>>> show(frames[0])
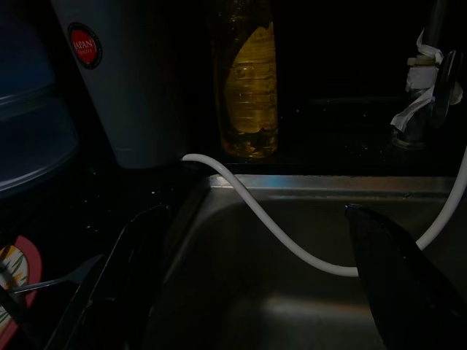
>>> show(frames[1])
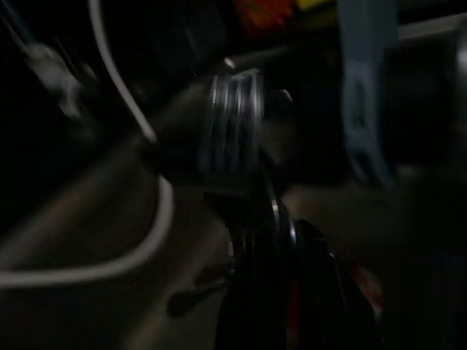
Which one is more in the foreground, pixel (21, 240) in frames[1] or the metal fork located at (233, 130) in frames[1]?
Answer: the metal fork located at (233, 130) in frames[1]
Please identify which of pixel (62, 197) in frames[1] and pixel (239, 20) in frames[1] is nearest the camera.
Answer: pixel (62, 197) in frames[1]
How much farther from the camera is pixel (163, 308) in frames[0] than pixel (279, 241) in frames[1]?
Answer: 176 mm
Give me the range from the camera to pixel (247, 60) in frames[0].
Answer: 374 mm
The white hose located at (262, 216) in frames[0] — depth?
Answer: 365 mm
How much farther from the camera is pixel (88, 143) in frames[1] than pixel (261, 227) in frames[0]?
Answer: 66 mm
